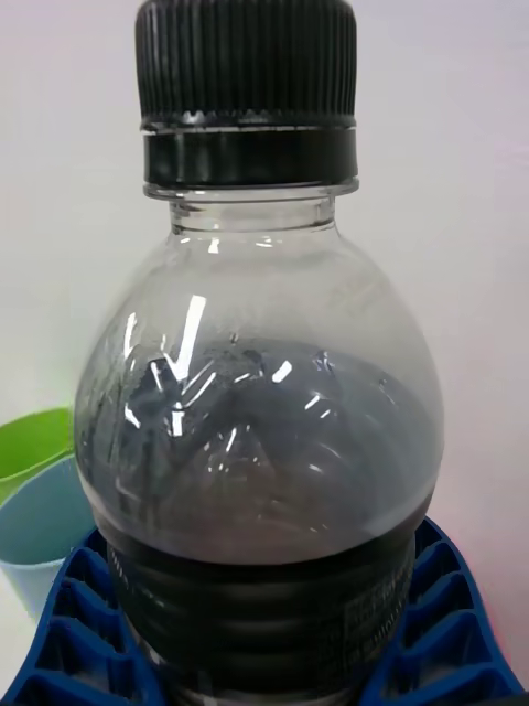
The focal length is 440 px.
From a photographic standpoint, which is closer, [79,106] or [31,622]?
[79,106]

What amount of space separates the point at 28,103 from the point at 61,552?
0.44m

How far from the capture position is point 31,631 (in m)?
0.53

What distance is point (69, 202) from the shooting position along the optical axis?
0.42 m

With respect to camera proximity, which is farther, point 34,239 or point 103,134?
point 34,239

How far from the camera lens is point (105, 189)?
38.9 centimetres

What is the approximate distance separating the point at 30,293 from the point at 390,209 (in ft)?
1.51

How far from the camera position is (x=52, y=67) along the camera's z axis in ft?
1.22

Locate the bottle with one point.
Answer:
[256,397]

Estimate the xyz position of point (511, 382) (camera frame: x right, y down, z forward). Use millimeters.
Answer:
(167, 17, 286)

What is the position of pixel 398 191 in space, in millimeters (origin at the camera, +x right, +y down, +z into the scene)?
(90, -107, 279)

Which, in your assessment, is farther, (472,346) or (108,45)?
(108,45)

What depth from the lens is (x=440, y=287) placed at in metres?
0.29

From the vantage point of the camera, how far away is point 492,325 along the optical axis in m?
0.28

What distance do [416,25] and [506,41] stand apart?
0.05 metres

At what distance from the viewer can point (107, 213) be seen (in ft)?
1.31

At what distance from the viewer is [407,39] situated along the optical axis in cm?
25.2

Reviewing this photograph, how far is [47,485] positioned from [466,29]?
0.50 metres
